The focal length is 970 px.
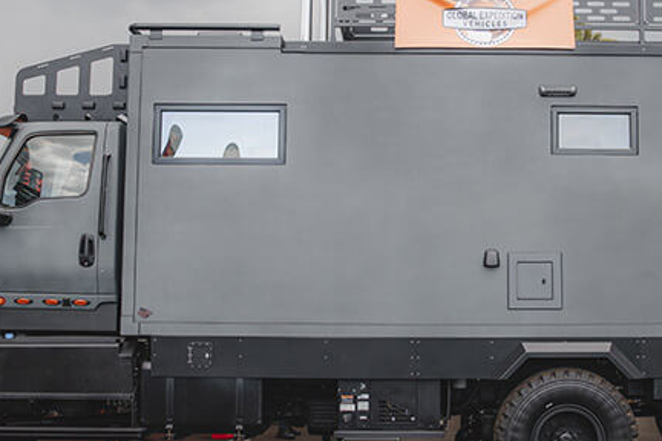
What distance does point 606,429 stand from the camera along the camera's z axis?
8086 mm

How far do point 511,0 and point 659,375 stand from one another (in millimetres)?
3529

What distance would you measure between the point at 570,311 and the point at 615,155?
4.63 feet

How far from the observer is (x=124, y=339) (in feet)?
28.1

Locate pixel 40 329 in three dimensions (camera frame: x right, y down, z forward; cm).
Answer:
(-248, 93, 871)

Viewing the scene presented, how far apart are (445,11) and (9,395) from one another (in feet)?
16.2

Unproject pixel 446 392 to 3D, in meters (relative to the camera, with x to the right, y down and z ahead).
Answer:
(1.02, 1.50, 8.52)

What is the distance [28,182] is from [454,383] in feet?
13.6

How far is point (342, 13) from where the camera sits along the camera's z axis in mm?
8882

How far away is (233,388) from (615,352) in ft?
10.7

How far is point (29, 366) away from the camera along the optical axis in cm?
846

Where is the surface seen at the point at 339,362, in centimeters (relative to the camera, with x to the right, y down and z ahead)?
(8, 119, 834)

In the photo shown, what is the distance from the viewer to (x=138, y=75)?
8.58m

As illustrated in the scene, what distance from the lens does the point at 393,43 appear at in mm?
8542

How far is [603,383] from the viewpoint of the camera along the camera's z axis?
26.5 feet

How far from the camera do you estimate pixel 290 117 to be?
8.45 m

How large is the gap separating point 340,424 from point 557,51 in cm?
374

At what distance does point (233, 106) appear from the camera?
335 inches
